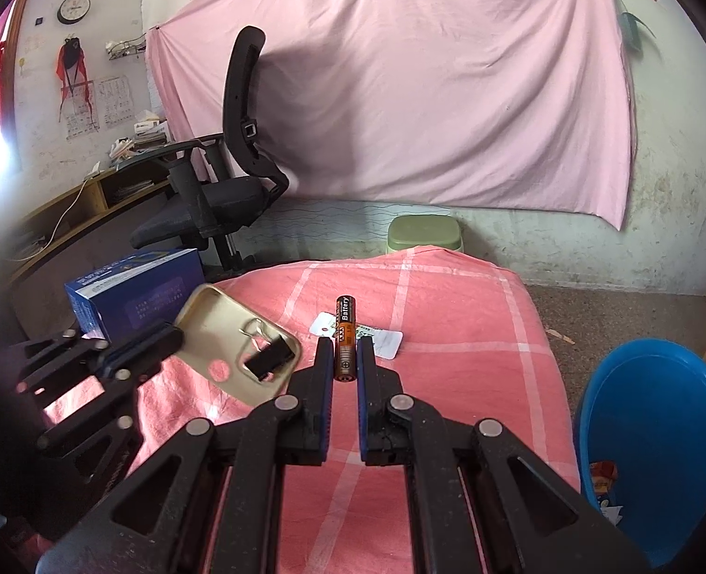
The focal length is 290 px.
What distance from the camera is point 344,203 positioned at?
3.472 feet

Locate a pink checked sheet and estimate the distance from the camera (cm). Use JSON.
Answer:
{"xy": [465, 332], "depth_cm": 20.8}

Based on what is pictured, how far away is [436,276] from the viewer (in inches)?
10.60

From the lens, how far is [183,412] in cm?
16.4

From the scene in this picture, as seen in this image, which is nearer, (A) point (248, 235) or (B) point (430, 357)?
(B) point (430, 357)

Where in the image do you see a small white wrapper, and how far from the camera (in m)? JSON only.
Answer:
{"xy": [385, 342], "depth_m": 0.214}

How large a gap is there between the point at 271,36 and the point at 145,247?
0.89 metres

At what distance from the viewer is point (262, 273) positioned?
12.92 inches

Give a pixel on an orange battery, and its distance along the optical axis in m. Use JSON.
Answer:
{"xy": [345, 337], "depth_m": 0.118}

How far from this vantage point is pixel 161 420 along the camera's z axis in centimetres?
15.7

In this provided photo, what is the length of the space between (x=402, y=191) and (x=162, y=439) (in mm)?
945

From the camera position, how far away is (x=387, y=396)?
8.4cm

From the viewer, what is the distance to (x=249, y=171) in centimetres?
66.1

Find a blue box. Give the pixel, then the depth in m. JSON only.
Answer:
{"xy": [133, 290], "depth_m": 0.217}

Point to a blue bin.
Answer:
(650, 444)

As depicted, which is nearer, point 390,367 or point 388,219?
point 390,367

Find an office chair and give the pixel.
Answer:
(226, 183)

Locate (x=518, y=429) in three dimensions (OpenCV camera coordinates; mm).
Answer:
(95, 82, 130)

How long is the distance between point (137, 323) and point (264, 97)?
96.3 cm

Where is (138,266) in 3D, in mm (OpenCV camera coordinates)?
(-235, -20, 250)

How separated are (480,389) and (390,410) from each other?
0.12m

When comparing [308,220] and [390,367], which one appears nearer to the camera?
[390,367]

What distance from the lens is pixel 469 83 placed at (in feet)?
2.13
